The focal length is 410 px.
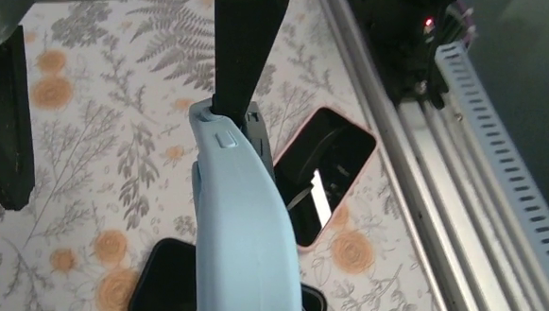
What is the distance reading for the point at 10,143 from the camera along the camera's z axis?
5.88 inches

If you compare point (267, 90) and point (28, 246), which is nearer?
point (28, 246)

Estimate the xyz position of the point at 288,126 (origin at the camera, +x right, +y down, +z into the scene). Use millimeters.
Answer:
(14, -30, 426)

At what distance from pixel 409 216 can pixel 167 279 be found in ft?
0.765

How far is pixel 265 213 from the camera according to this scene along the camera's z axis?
60mm

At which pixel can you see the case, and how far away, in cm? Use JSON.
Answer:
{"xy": [247, 271], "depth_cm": 5.3}

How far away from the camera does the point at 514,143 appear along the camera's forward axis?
18.21 inches

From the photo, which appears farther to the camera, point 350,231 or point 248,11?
point 350,231

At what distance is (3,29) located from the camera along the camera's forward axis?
0.058 metres

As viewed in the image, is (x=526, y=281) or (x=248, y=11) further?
(x=526, y=281)

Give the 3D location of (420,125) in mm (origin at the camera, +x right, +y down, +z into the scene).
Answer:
(155, -32, 453)

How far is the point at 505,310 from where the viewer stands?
0.368 m

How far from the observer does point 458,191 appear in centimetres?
42.7

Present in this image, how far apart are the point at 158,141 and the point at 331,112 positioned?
0.582ft

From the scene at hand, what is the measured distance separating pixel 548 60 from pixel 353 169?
32.1 cm

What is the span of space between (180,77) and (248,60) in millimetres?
329

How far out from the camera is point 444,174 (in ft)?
1.400

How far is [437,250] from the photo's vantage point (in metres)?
0.387

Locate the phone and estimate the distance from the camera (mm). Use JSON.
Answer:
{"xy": [324, 169], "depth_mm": 399}
